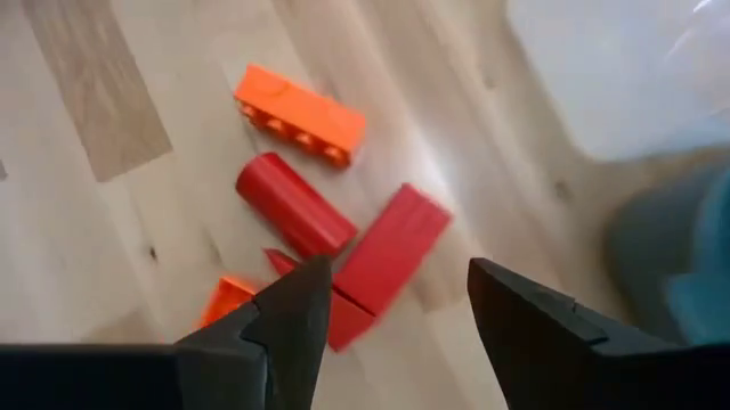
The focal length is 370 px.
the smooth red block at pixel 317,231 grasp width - 2.7 centimeters.
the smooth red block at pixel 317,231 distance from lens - 17.8 centimeters.
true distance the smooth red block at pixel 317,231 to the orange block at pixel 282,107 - 6.3 centimeters.
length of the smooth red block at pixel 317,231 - 6.3 centimeters.
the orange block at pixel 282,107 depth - 18.0 centimeters.
